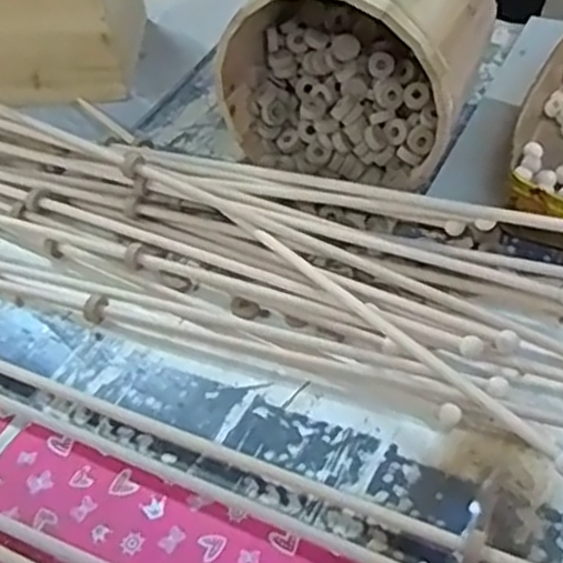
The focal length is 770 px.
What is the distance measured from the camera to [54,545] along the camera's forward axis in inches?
22.37

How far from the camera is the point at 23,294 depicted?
0.742m

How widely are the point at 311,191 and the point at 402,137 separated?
0.105 m

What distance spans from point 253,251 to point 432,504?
0.932 feet

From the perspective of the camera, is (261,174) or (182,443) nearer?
(182,443)

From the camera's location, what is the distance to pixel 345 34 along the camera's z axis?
0.757 m

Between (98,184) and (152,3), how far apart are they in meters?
0.413

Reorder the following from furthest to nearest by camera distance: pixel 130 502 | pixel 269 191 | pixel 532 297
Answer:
1. pixel 269 191
2. pixel 532 297
3. pixel 130 502

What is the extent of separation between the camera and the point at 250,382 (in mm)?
649

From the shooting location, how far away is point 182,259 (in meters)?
0.743

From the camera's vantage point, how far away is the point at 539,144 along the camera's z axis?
2.512 feet

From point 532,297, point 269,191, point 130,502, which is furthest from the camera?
point 269,191

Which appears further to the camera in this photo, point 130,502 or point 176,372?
point 176,372

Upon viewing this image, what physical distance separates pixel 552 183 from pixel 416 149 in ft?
0.449

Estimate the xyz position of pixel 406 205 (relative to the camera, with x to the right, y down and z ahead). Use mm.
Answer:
(113, -68, 686)

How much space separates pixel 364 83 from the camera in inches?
29.56

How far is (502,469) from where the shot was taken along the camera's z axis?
1.878ft

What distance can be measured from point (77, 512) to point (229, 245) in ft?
0.889

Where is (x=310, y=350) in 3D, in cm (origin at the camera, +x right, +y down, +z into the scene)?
(2.5, 5.8, 65.7)

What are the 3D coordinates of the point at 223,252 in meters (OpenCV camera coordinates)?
(-0.054, -0.027, 0.731)

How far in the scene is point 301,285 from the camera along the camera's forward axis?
691 millimetres

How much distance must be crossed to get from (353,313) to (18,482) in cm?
29.7

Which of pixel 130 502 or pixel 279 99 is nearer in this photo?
pixel 130 502
